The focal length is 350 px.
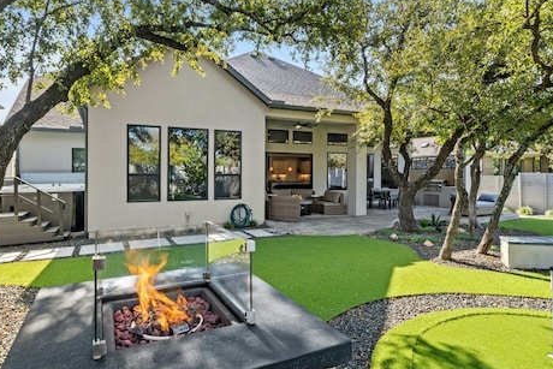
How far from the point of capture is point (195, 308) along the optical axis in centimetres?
337

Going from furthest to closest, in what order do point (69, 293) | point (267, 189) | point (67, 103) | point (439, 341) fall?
point (267, 189) > point (67, 103) > point (439, 341) > point (69, 293)

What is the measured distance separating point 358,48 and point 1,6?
27.2 ft

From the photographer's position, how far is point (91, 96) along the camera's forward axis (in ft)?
24.5

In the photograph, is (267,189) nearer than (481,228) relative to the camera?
No

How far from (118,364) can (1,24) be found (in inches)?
247

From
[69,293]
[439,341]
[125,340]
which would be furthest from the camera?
[439,341]

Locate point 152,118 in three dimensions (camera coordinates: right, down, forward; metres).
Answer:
(-3.67, -1.95, 10.01)

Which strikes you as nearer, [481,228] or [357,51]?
[357,51]

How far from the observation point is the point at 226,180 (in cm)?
1135

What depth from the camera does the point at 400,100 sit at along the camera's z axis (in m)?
9.99

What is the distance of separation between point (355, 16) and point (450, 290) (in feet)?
16.0

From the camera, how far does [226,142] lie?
11306 millimetres

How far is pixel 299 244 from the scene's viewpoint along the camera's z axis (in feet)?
30.5

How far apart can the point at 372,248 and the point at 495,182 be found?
13891 millimetres

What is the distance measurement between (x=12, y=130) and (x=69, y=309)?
2732mm

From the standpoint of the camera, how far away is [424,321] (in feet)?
15.9

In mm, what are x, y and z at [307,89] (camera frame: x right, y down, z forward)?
(1330, -4245, 15591)

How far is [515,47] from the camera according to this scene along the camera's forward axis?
22.5 feet

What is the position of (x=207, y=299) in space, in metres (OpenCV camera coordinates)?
(-0.70, 1.16, 3.52)

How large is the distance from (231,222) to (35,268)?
5696 millimetres

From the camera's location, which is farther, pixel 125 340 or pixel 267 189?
pixel 267 189

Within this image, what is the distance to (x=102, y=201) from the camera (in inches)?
374
